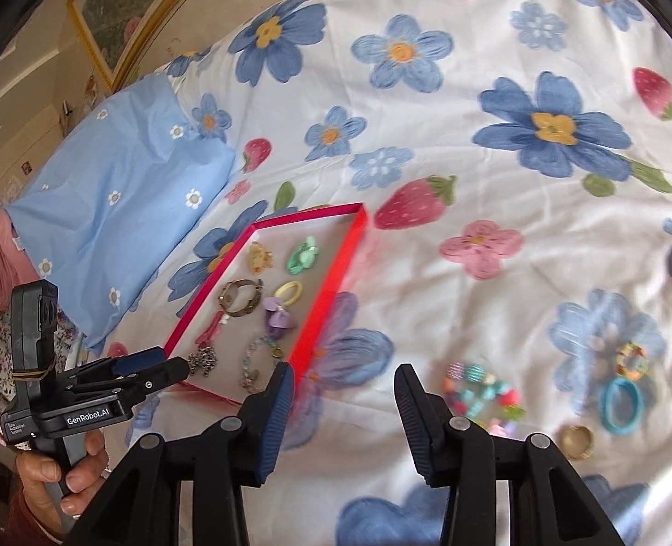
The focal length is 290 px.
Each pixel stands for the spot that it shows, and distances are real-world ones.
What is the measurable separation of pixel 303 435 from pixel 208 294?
0.906 feet

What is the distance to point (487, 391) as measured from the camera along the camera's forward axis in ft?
0.512

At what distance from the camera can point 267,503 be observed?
0.142 metres

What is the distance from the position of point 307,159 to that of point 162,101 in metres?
0.603

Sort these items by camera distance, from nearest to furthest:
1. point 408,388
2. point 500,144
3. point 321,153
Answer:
point 408,388 → point 500,144 → point 321,153

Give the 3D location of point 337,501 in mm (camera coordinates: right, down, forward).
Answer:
(0, 134, 129)

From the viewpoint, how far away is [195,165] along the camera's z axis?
2.157 ft

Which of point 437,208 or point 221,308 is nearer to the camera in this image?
point 437,208

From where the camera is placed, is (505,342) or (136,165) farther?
(136,165)

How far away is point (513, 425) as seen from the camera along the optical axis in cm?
13.1

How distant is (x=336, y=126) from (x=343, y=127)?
0.062 ft

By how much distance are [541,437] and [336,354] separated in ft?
0.629

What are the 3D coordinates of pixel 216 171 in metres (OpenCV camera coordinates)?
(-0.322, -0.279, 0.689)

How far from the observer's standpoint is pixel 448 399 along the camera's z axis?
0.166 metres

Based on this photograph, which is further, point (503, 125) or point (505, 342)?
point (503, 125)

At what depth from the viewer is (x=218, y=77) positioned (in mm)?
571

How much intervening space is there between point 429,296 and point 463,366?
0.255 ft

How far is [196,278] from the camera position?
0.485 meters

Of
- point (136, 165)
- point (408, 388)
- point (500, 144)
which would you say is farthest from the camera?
point (136, 165)

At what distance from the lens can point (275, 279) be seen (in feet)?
1.217

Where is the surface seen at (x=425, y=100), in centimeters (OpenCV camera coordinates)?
(16.0, -32.0, 43.4)

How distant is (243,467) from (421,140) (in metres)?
0.500

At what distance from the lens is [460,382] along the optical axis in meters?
0.170
